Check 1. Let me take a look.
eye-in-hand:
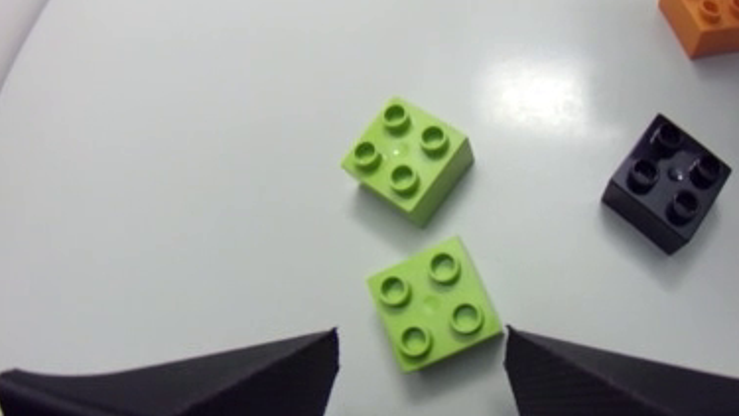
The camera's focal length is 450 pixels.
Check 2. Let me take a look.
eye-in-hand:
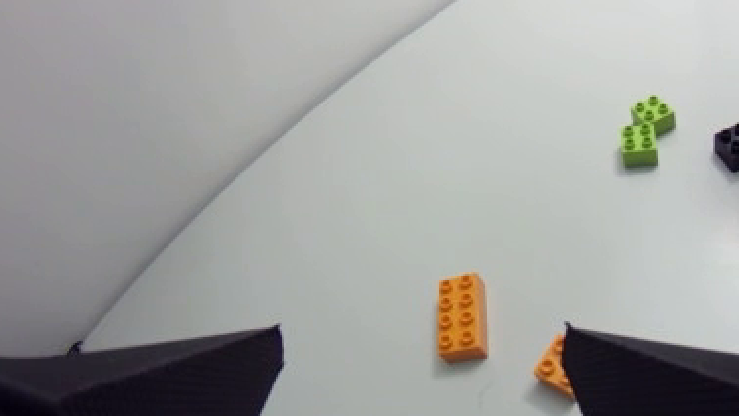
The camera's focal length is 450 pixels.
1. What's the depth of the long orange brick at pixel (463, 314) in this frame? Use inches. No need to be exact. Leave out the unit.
13
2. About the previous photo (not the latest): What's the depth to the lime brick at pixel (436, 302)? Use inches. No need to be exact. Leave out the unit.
5
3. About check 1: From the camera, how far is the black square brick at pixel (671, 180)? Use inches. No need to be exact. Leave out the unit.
5
